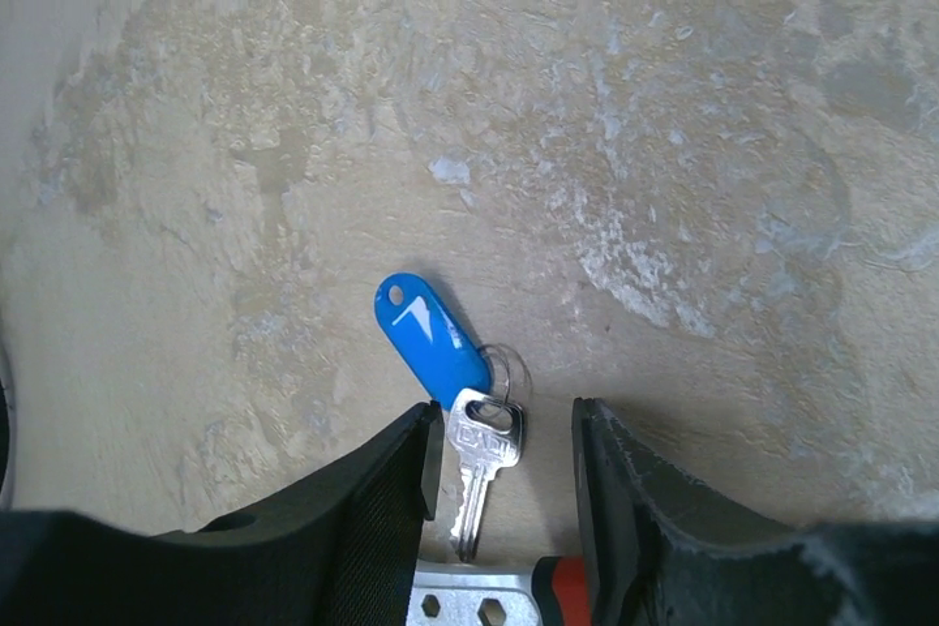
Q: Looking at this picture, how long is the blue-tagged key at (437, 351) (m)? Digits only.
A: 0.044
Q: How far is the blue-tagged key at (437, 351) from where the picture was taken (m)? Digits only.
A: 0.169
